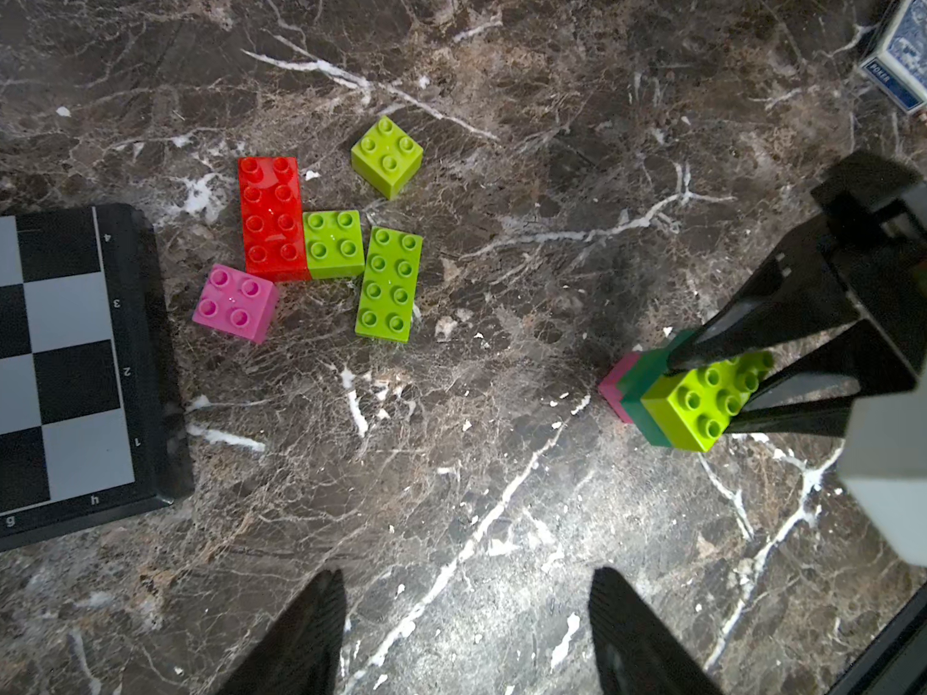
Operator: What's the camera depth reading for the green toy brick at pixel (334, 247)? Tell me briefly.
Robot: About 9.2 inches from the camera.
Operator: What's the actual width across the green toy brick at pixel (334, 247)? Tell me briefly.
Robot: Approximately 1.2 inches.
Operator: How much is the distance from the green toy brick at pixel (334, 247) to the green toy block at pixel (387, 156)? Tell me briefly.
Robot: 2.4 inches
